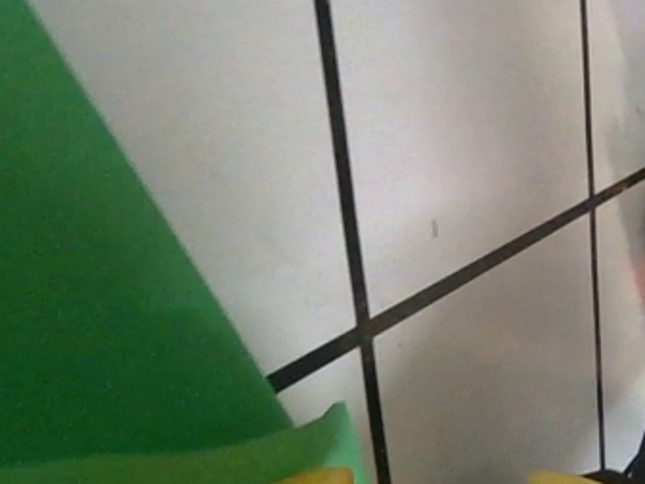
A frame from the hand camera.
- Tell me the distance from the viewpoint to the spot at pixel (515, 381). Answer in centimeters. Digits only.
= 18.7
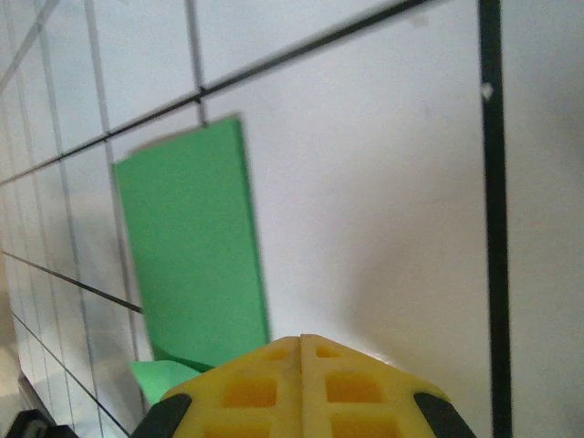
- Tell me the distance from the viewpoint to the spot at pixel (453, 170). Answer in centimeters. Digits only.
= 7.6
